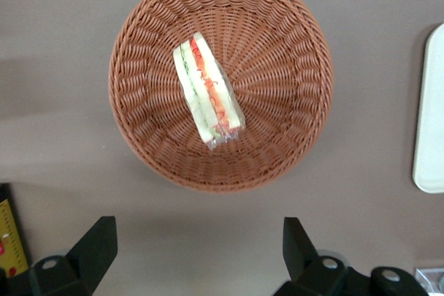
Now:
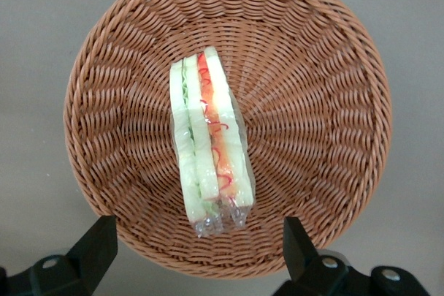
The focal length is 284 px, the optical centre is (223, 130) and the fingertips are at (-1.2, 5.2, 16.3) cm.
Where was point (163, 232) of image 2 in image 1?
[191, 169]
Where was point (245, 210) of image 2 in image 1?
[237, 129]
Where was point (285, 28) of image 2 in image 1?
[247, 8]
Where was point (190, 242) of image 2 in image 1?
[212, 172]
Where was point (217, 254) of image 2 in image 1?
[231, 176]
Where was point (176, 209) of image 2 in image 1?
[197, 153]
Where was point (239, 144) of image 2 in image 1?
[226, 91]
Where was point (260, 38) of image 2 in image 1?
[230, 18]
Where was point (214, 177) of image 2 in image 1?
[213, 113]
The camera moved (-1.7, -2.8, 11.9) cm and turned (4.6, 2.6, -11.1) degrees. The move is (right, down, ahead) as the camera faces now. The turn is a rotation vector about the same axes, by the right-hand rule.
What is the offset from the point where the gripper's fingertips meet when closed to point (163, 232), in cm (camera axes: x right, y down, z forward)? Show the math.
In image 1: (191, 169)
Lens distortion: small
With the camera's turn undone = (191, 169) rotated by (-4.6, -2.6, 11.1) degrees = (168, 184)
Shift in y = 184 - 232 = -48 px
Pixels from centre = 184 - 130 = 54 px
Depth = (focal length * move down - pixels from centre * move ahead) / shift = (284 * (-2.8) - 54 * 11.9) / (-48) = (-795.2 - 642.6) / (-48) = -1437.8 / (-48) = 30.0 cm
Right of the camera = (x - centre x) * depth / focal length = (163 - 223) * 30.0 / 284 = -6.3 cm
Down from the camera = (y - centre y) * depth / focal length = (232 - 130) * 30.0 / 284 = 10.8 cm
Offset = (right, down, depth) - fingertips = (-6.3, 10.8, 30.0) - (-1.2, 5.2, 16.3) = (-5.1, 5.6, 13.7) cm
Is that point where the fingertips would close? no
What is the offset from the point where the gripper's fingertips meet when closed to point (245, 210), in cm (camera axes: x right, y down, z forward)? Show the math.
In image 1: (237, 129)
Lens distortion: small
With the camera's turn undone = (237, 129) rotated by (-4.6, -2.6, 11.1) degrees = (222, 153)
Shift in y = 153 - 210 = -57 px
Pixels from centre = 153 - 130 = 23 px
Depth = (focal length * move down - pixels from centre * move ahead) / shift = (284 * (-2.8) - 23 * 11.9) / (-57) = (-795.2 - 273.7) / (-57) = -1068.9 / (-57) = 18.8 cm
Right of the camera = (x - centre x) * depth / focal length = (245 - 223) * 18.8 / 284 = 1.5 cm
Down from the camera = (y - centre y) * depth / focal length = (210 - 130) * 18.8 / 284 = 5.3 cm
Offset = (right, down, depth) - fingertips = (1.5, 5.3, 18.8) - (-1.2, 5.2, 16.3) = (2.7, 0.1, 2.5) cm
Is that point where the fingertips would close? no
